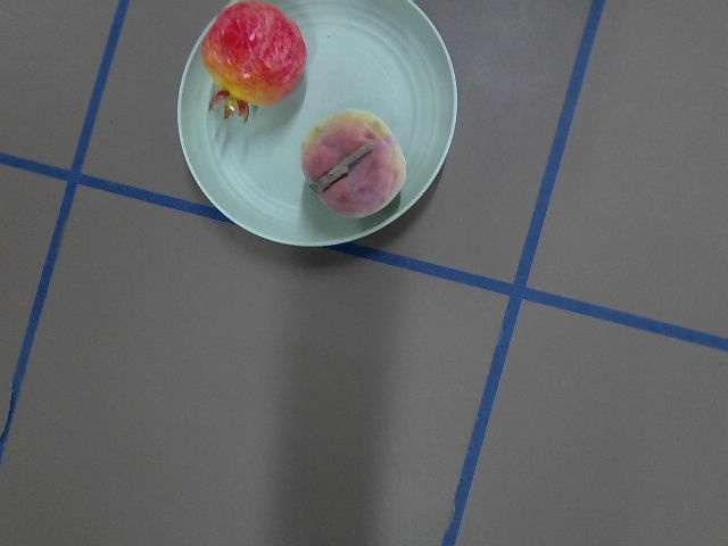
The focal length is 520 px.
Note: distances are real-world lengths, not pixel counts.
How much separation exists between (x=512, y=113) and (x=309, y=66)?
0.176 metres

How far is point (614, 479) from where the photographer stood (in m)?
0.420

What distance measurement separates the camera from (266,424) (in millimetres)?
451

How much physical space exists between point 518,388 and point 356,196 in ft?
0.674

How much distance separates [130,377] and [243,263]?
0.473 feet

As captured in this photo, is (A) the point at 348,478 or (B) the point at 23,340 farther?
(B) the point at 23,340

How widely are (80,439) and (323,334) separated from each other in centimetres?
24.1

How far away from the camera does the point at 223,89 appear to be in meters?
0.410

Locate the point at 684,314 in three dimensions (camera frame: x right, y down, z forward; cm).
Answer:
(25.5, 3.5, 41.7)

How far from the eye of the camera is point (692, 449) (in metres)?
0.414

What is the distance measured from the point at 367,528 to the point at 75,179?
401mm

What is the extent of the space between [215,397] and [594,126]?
39.1cm

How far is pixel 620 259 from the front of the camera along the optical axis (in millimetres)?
423

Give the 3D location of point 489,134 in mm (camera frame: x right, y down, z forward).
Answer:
(104, -114, 437)

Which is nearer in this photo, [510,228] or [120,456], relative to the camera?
[510,228]

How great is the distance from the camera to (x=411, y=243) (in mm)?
442

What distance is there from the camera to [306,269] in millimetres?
451

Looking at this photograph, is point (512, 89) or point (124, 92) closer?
point (512, 89)

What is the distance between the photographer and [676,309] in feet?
1.371

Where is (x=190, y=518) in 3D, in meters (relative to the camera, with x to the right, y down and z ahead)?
(-0.151, 0.215, 0.456)

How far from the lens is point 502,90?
17.20 inches
